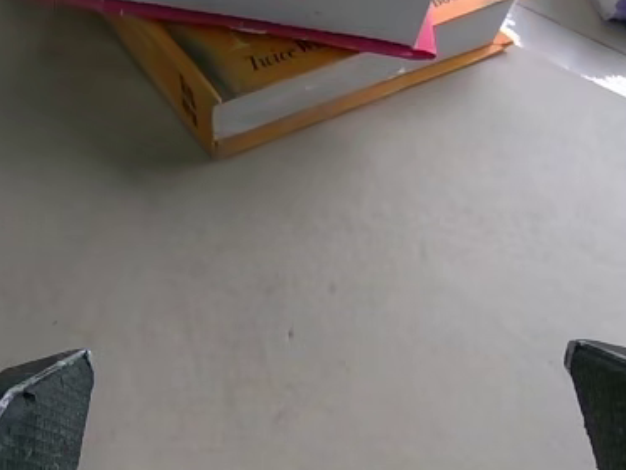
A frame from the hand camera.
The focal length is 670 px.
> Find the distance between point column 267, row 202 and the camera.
23.1 cm
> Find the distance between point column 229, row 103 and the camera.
22.1 cm
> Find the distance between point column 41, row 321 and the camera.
18.8 cm
